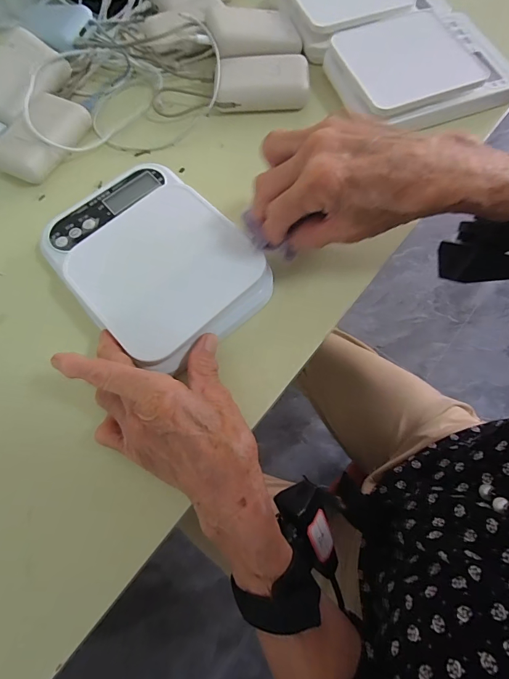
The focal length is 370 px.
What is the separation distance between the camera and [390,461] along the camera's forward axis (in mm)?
475

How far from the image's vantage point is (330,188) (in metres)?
0.23

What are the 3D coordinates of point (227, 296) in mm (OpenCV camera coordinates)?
(-22, -36, 300)

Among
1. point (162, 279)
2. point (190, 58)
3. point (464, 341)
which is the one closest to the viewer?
point (162, 279)

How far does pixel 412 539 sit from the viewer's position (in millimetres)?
273

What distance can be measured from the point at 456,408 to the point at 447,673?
0.39 metres

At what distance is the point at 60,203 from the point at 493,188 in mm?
383

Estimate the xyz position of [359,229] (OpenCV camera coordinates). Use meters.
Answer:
(0.072, -0.076, 0.252)

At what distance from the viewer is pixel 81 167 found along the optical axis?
392mm

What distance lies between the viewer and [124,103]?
41.9cm

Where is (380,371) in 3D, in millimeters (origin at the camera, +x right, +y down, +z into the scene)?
(197, 50, 574)

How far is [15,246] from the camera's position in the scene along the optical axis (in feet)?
1.19

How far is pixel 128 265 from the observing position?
0.30m

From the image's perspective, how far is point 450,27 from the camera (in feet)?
1.35

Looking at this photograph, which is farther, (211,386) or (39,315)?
(39,315)

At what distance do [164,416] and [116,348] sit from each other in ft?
0.27

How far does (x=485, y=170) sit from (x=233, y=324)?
0.663 feet

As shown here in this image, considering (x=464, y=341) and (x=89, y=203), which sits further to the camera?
(x=464, y=341)

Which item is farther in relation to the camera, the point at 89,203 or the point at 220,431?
the point at 89,203

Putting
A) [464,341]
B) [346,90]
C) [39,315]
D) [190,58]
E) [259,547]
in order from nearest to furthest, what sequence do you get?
[259,547] < [39,315] < [346,90] < [190,58] < [464,341]

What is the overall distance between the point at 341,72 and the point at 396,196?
251 millimetres

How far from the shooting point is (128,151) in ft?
1.30

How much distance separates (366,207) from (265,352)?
14.1cm
